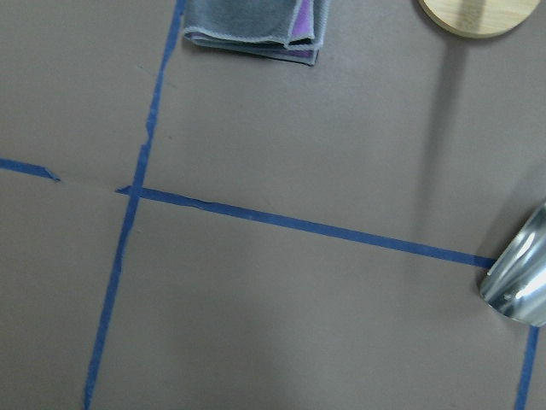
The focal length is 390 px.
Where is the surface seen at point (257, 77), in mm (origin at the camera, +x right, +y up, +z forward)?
(-16, 123, 384)

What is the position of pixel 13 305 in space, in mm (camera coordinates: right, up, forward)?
(-249, -97, 375)

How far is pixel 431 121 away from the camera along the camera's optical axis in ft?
1.256

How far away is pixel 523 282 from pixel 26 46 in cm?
52.2

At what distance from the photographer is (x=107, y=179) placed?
379 mm

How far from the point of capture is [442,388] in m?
0.374

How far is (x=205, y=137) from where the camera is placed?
0.381 meters

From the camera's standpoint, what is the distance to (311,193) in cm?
38.0

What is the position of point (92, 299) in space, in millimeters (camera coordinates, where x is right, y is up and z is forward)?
(-173, -91, 375)

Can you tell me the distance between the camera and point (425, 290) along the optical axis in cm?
37.7

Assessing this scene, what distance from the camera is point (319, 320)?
37.5cm

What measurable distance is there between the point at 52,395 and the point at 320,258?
285 millimetres

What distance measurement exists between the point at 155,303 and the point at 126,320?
1.25 inches

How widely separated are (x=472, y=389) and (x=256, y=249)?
244mm

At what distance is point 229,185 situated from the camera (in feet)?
1.246

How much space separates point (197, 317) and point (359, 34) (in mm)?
315

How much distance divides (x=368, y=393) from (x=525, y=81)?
33.8cm

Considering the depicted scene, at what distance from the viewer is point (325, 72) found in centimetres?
38.4
